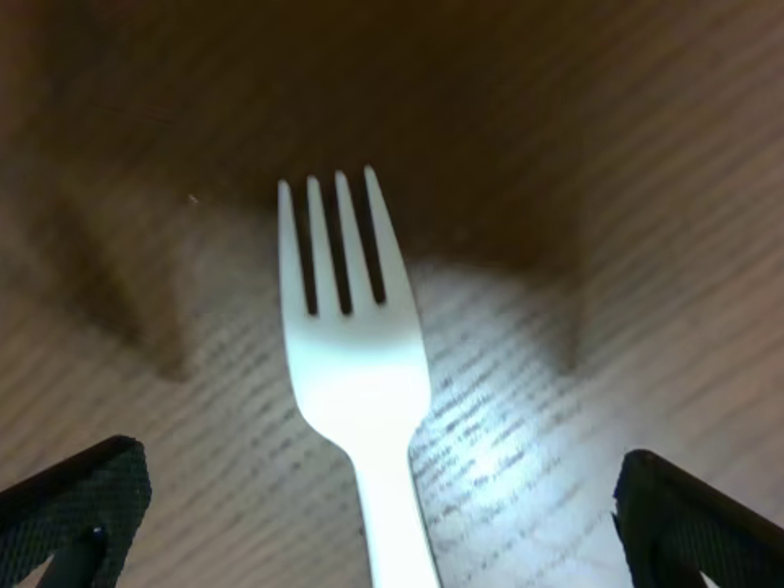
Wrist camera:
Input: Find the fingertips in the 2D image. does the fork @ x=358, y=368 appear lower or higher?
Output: Higher.
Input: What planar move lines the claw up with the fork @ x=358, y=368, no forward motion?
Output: 0.3cm left, then 1.9cm up.
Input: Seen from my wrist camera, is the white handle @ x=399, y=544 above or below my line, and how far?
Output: 3.4cm down.
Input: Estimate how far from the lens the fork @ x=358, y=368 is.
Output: Approximately 9.6cm.
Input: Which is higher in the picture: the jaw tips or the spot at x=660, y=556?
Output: The jaw tips.
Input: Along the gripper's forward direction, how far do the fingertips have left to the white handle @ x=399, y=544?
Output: Approximately 1.6cm.
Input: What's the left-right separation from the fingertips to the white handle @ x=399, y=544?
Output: 0.5cm right.
